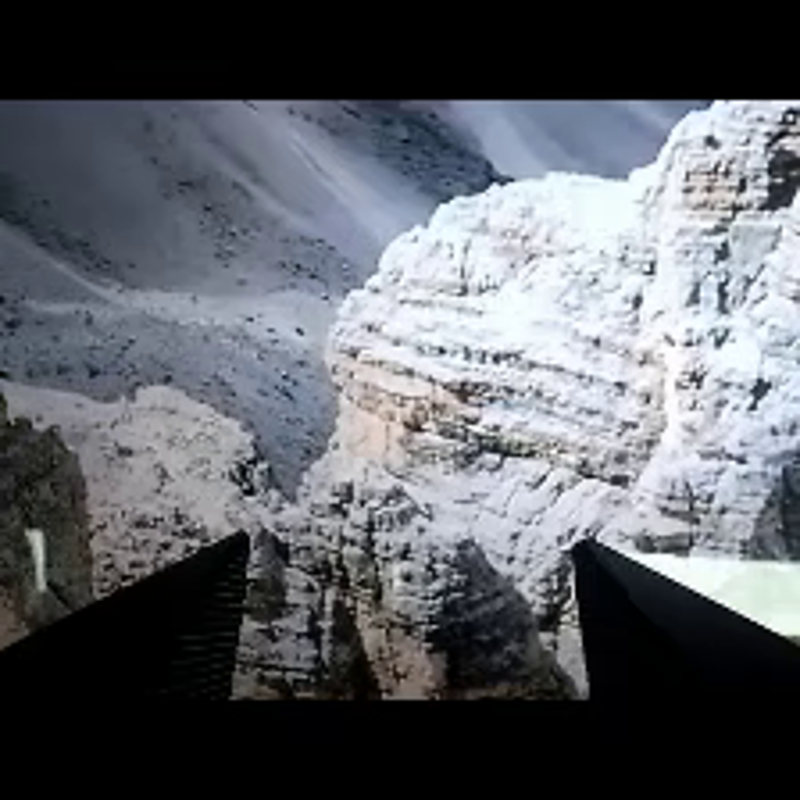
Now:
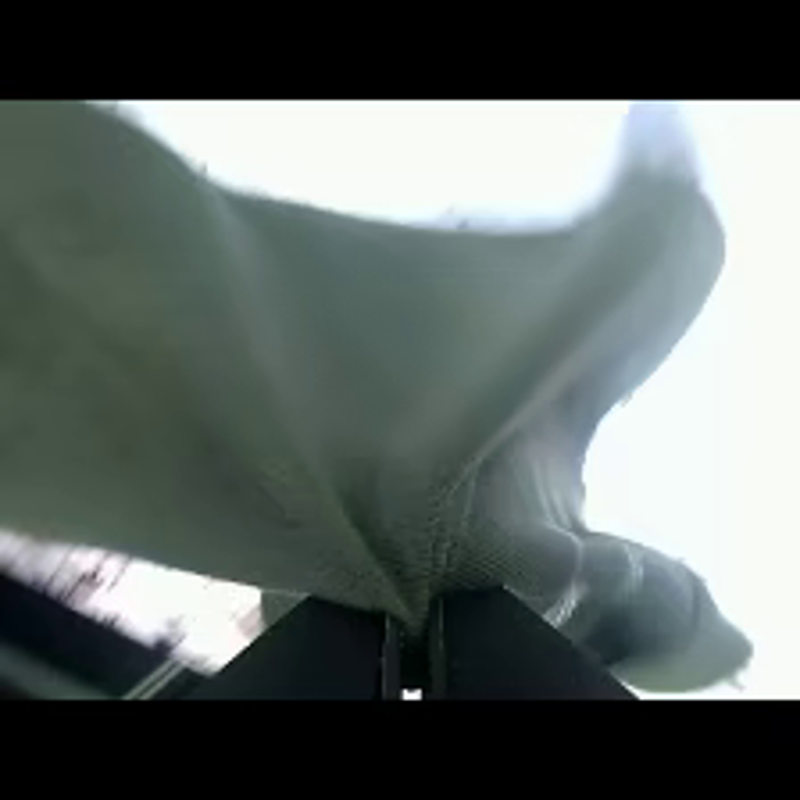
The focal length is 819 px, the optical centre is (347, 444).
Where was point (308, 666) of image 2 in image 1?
on the gripper
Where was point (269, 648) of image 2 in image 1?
on the gripper
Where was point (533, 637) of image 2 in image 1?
on the gripper
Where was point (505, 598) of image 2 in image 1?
on the gripper
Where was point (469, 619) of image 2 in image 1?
on the gripper
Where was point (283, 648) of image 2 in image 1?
on the gripper
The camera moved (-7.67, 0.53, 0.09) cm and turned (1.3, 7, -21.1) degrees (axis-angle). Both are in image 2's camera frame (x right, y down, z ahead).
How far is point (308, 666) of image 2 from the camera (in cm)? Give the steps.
In image 1: it moves with the camera, so can't triangulate
Depth ≈ 10.6 cm
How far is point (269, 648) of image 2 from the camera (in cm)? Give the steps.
In image 1: it moves with the camera, so can't triangulate
Depth ≈ 11.2 cm
